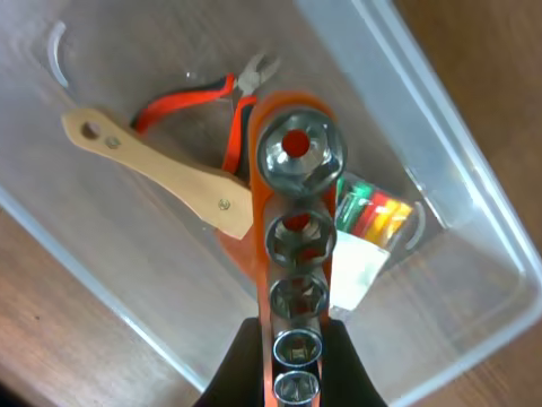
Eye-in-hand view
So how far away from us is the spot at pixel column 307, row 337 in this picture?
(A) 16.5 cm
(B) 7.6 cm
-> (B) 7.6 cm
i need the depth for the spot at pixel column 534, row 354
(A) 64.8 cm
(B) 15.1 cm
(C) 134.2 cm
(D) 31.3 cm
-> (D) 31.3 cm
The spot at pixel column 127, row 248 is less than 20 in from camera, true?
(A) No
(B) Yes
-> (B) Yes
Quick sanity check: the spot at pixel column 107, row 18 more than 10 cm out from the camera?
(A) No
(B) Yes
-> (B) Yes
